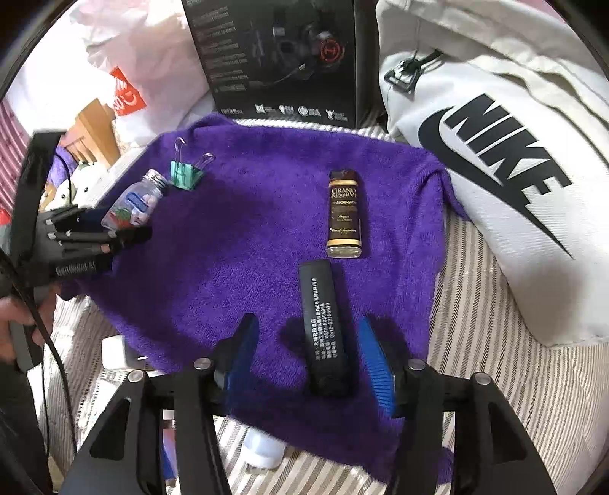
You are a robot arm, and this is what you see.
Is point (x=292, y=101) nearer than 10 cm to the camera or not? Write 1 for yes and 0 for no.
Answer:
0
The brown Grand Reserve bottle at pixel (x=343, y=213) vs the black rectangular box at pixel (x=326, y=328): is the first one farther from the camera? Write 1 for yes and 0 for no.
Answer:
1
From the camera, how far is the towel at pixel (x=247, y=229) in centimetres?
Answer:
17.7 cm
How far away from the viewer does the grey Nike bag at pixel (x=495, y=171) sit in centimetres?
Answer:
10.5 cm
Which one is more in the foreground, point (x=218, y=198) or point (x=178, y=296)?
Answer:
Point (x=178, y=296)
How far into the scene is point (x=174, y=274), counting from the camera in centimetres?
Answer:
16.5 cm
